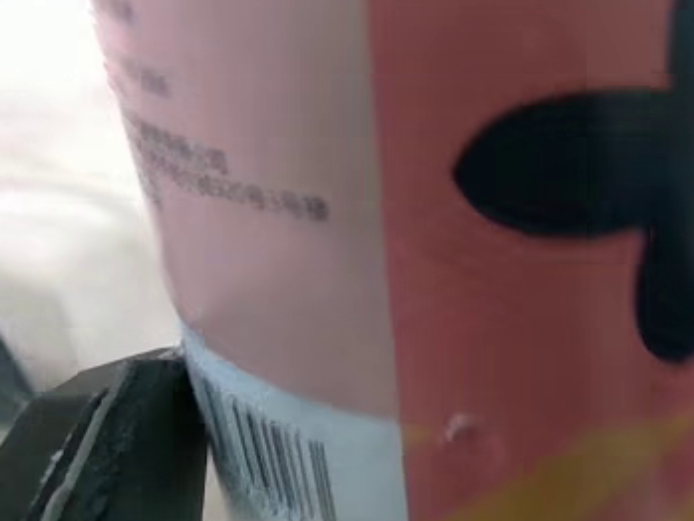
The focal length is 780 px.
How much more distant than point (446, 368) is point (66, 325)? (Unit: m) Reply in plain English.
With point (446, 368) set to zero depth, point (66, 325) sits at 0.122 meters.
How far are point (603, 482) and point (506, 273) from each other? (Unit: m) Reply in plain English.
Point (603, 482) and point (506, 273) are 0.022 meters apart.
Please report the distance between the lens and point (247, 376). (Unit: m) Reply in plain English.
In this image, the depth of point (247, 376) is roughly 0.066 meters.
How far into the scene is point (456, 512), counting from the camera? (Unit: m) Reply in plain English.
From where the picture was taken, point (456, 512) is about 0.063 meters away.
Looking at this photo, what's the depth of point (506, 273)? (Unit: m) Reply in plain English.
Along the camera's viewing axis, point (506, 273) is 0.052 meters out.
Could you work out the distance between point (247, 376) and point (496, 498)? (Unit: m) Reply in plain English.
The straight-line distance between point (247, 376) and point (496, 498) is 0.023 meters.
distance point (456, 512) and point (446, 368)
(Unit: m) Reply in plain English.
The 3D distance between point (456, 512) and point (446, 368) comes to 0.015 meters.
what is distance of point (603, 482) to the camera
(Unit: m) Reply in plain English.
Point (603, 482) is at a depth of 0.061 meters.
